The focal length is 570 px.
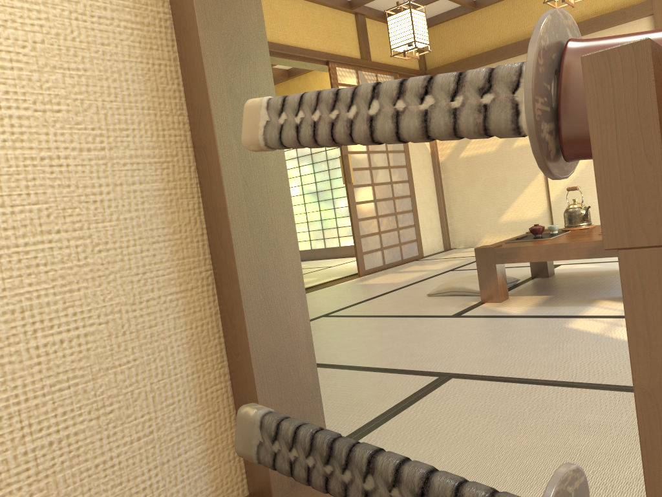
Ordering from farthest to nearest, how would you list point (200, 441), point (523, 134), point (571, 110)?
point (200, 441) > point (523, 134) > point (571, 110)

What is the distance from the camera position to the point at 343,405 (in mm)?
2089

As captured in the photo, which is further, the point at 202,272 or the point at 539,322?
the point at 539,322

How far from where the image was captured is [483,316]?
3218mm

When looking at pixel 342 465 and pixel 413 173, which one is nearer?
pixel 342 465

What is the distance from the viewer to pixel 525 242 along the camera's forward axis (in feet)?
11.7

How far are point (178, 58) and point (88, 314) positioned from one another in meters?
0.54

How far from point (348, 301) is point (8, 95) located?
3669 millimetres

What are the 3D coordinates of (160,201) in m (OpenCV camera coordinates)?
(-0.33, -0.09, 1.11)

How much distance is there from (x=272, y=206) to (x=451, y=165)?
6.62m

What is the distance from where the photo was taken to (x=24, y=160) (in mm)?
924

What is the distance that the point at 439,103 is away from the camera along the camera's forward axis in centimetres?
33

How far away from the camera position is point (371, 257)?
6246 mm

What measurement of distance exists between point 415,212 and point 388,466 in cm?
669

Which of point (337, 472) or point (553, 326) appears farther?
point (553, 326)

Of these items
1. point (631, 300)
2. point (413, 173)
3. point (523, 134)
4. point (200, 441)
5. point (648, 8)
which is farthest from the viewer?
point (413, 173)

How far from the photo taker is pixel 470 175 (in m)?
7.40

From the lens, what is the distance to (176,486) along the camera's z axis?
1091 millimetres

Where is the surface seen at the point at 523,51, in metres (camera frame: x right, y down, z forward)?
(2.24, -2.29, 6.66)

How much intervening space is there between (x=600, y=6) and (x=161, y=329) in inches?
260

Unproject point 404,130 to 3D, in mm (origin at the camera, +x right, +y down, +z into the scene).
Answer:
(44, -71, 347)

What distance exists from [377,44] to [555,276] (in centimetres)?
384

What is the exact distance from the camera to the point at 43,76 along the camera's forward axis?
96 cm
